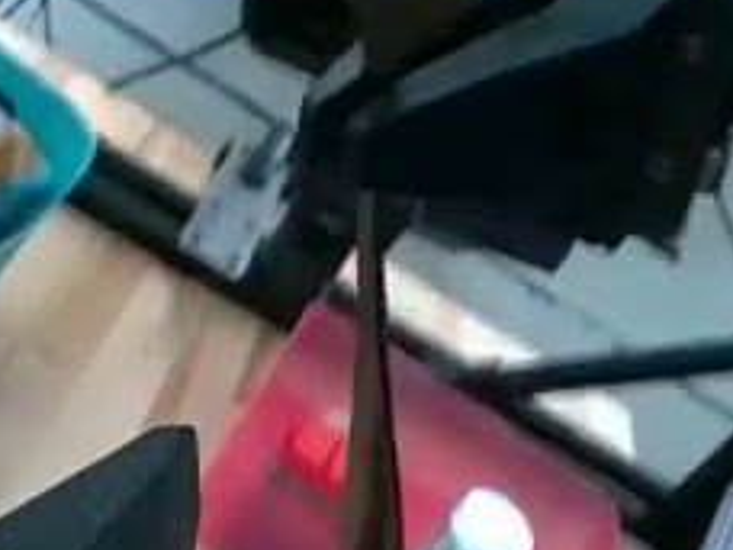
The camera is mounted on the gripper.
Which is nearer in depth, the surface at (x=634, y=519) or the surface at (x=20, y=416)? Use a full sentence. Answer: Weighing the surface at (x=634, y=519) against the surface at (x=20, y=416) for camera distance, the nearer is the surface at (x=20, y=416).
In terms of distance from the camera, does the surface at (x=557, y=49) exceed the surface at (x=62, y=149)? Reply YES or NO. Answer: NO
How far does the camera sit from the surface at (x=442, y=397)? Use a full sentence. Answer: The surface at (x=442, y=397) appears at a camera distance of 0.693 m.
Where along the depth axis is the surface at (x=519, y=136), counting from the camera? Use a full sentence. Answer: Along the camera's viewing axis, the surface at (x=519, y=136) is 0.182 m out.
